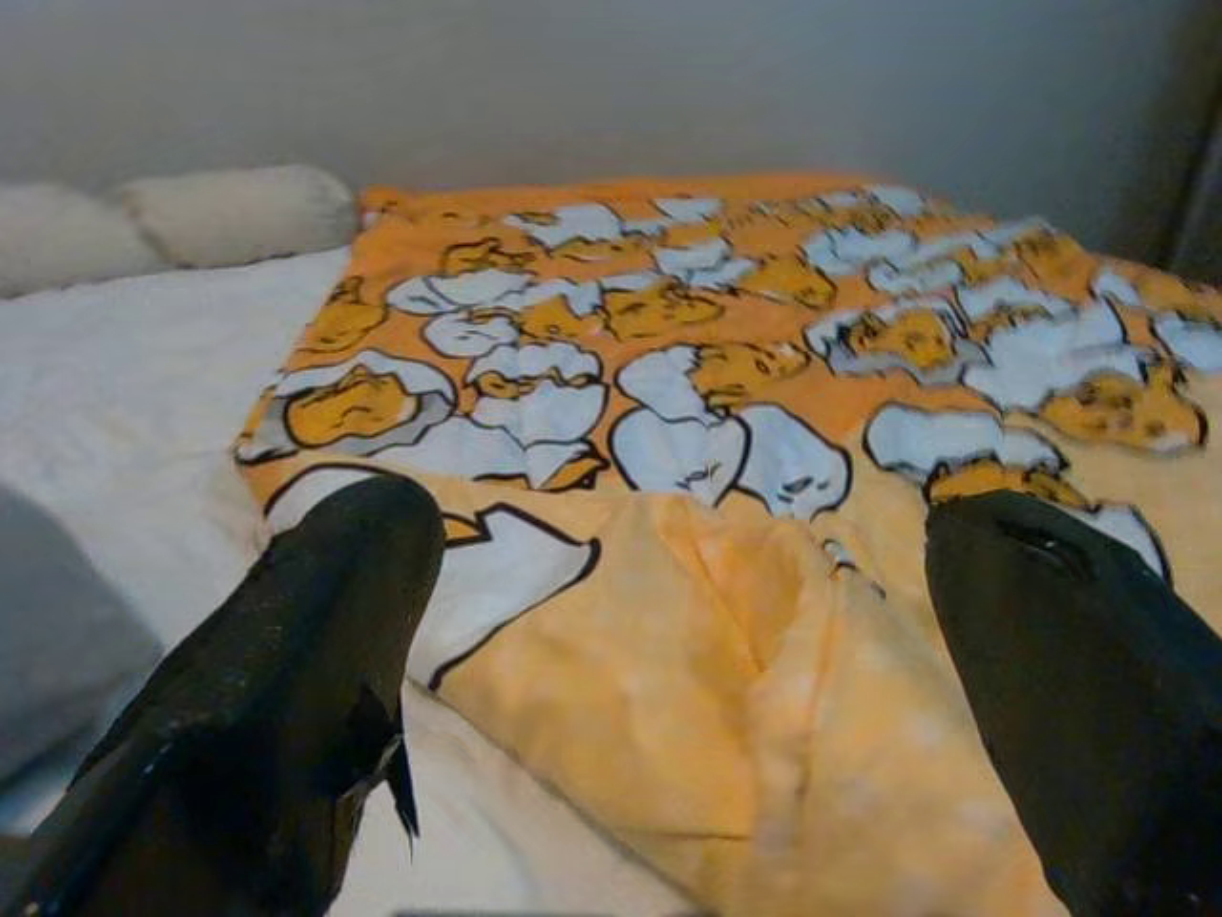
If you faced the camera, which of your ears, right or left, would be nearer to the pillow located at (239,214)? Right
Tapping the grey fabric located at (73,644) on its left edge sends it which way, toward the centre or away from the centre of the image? Toward the centre
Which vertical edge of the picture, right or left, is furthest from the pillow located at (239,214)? Right
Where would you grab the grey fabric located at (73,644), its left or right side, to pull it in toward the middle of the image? Right
